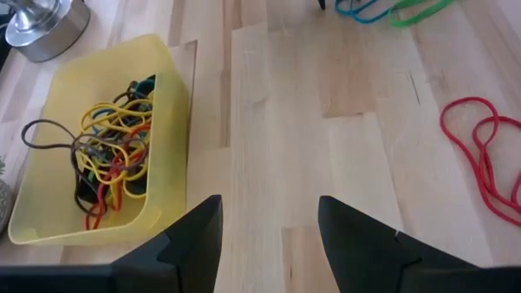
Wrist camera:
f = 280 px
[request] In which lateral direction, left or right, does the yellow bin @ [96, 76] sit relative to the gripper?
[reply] Left.
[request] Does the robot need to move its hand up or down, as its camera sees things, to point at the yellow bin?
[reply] Up.
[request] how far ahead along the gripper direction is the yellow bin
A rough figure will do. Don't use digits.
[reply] Twenty-two centimetres.
